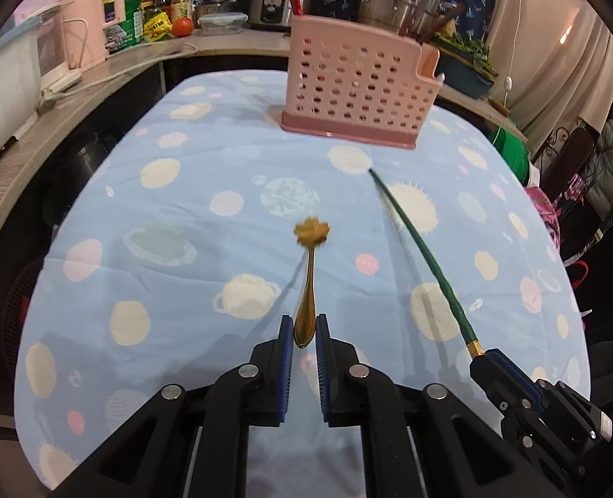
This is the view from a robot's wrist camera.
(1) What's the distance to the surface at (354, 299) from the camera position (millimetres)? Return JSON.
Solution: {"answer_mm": 177}
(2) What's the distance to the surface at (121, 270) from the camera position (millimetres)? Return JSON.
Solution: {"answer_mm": 159}
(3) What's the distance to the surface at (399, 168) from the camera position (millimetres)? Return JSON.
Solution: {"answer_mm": 274}
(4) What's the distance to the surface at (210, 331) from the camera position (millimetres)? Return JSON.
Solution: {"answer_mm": 150}
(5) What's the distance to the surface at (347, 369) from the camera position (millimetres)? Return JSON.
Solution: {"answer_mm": 78}
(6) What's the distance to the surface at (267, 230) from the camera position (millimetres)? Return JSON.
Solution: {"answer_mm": 199}
